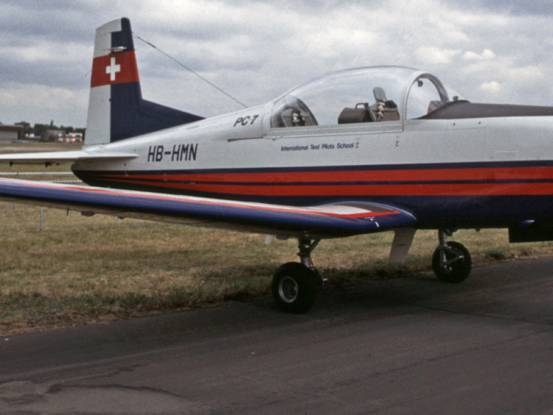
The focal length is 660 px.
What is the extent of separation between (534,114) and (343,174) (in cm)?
208

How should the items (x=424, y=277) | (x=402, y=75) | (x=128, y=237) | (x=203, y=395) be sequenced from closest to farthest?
(x=203, y=395)
(x=402, y=75)
(x=424, y=277)
(x=128, y=237)

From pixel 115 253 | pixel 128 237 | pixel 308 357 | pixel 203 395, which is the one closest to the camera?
pixel 203 395

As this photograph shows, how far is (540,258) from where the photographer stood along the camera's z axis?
1084 centimetres

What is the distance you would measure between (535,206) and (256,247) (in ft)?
21.5

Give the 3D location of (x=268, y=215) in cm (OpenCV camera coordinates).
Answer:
(-7, 7, 604)

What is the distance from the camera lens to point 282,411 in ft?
13.1

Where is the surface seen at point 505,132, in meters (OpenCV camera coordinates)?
(2.22, -0.73, 6.22)

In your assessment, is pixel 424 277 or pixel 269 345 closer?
pixel 269 345

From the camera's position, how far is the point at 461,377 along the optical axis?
4.55m

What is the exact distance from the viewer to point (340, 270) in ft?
31.2

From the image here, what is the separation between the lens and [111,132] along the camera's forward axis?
34.5 feet

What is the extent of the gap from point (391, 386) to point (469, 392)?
0.50m

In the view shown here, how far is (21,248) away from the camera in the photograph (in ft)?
37.5

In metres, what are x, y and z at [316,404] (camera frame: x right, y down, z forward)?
(0.25, 1.20, 4.09)

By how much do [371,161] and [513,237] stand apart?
5.44 feet

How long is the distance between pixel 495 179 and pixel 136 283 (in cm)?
450

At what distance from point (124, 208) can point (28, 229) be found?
9722 mm

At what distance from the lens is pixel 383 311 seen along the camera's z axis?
691 cm

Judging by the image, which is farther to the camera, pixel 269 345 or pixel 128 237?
pixel 128 237

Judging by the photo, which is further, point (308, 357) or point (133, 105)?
point (133, 105)

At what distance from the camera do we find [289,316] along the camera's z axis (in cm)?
679

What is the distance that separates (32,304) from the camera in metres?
7.10
